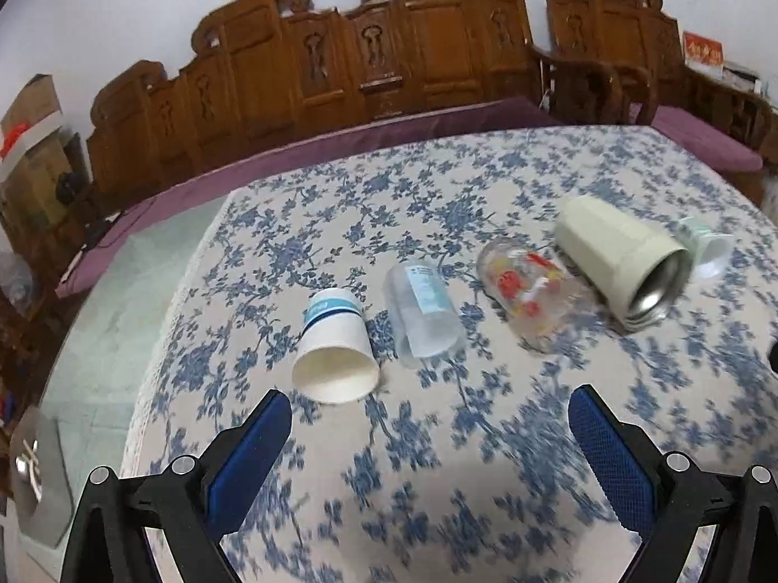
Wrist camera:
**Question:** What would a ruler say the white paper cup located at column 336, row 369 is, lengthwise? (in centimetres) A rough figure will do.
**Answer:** 10

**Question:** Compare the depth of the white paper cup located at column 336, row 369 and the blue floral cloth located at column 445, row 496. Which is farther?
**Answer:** white paper cup

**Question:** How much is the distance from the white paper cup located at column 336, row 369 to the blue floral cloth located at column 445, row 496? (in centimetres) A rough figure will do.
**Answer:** 13

